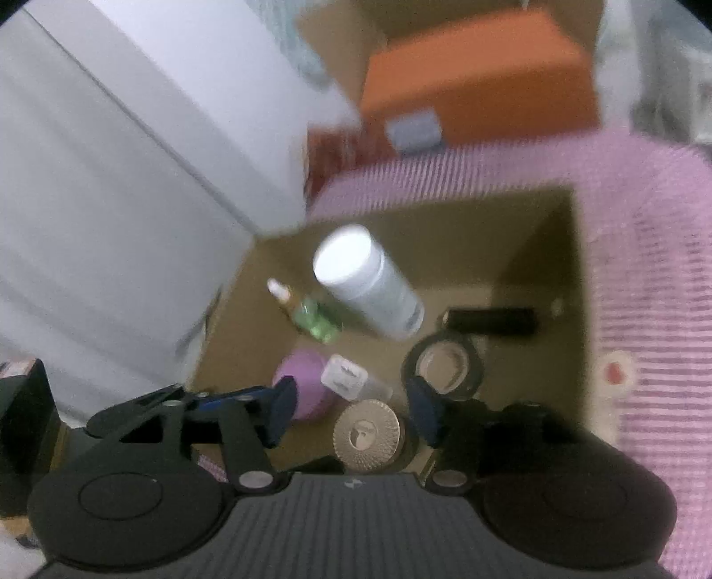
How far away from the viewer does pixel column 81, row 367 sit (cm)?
76.7 centimeters.
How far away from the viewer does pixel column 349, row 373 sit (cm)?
25.8 centimeters.
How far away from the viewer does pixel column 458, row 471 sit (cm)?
5.8 centimeters.
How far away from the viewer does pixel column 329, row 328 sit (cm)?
33.2 centimeters.
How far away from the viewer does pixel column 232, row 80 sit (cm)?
82.6 centimeters.
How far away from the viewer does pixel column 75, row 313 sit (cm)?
76.8 centimeters.
